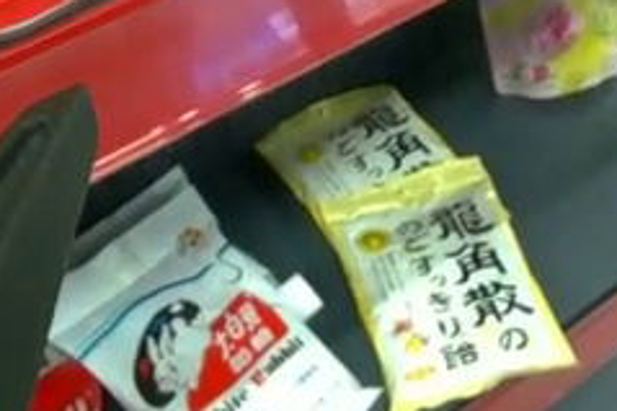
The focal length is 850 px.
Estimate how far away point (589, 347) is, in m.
0.627
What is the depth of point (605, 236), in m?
0.665
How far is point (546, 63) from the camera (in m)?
0.737
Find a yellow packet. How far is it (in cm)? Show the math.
Position in the image: (447, 293)
Edge pixels: (363, 315), (523, 258)
Apparent size = √((523 − 363)² + (315 − 258)²) = 170 px
Physical size ≈ 12.4 cm
Distance from the camera = focal length × physical size ÷ apparent size = 850 × 12.4 ÷ 170 = 62.0 cm
